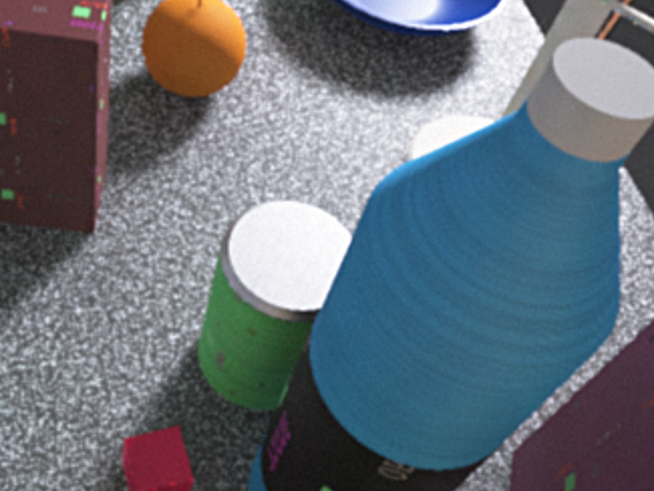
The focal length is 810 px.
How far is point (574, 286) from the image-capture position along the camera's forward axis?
9.44 inches

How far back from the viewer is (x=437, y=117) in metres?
0.662

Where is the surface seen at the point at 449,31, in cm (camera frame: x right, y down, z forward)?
(10.1, -17.9, 67.7)

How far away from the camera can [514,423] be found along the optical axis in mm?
287

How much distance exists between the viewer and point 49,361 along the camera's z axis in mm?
459

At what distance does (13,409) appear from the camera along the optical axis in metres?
0.438

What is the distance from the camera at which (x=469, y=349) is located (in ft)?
0.806

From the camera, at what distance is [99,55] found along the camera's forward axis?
1.326ft

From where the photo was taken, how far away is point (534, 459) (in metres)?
0.462

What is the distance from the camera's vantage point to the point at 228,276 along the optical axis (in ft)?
1.297
